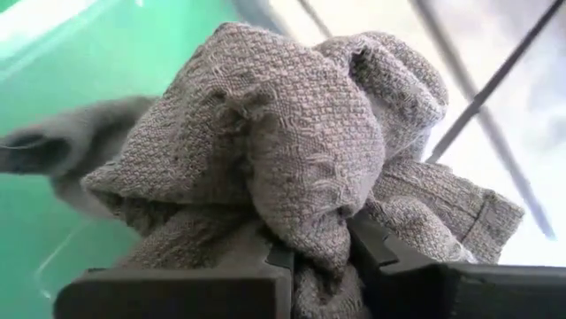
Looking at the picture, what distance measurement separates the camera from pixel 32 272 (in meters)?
0.217

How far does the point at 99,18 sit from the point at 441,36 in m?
1.598

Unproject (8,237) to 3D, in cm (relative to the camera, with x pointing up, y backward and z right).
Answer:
(-5.7, -21.1, -20.6)

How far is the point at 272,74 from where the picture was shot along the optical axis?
8.0cm

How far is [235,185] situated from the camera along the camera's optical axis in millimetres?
94

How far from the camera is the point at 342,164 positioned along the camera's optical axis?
0.258 feet

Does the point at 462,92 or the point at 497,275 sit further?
the point at 462,92

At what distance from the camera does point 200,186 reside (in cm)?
9.1

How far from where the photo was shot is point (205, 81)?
0.085 meters

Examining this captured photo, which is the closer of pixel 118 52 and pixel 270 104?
pixel 270 104

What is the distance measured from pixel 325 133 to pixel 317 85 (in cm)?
1.4

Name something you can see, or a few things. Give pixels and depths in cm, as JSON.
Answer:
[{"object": "dark grey towel", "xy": [309, 221], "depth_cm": 7.6}]

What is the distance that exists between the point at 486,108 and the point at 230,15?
1.720 meters

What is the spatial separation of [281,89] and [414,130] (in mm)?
54

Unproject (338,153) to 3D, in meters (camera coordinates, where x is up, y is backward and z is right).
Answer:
(0.002, -0.078, 0.014)

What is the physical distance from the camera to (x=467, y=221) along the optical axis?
118mm

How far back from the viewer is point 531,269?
0.036 m

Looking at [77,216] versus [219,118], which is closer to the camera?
[219,118]
